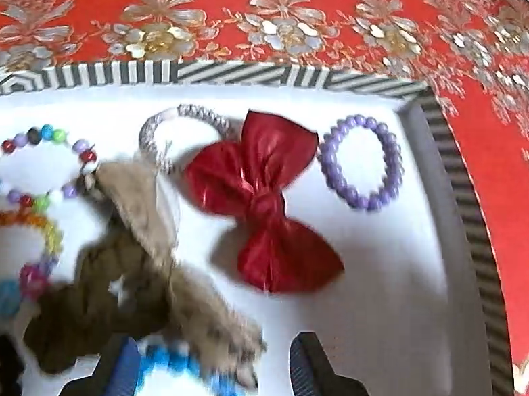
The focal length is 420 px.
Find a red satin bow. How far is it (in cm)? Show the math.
Position in the image: (239, 181)
Opposite edges: (240, 141), (325, 284)
Apparent span = √((325 − 240)² + (284 − 141)²) = 166 px
Real span ≈ 9.5 cm
Depth = focal length × real span / apparent span = 420 × 9.5 / 166 = 24.0 cm
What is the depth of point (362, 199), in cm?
25.4
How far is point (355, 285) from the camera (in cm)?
23.7
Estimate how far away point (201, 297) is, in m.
0.188
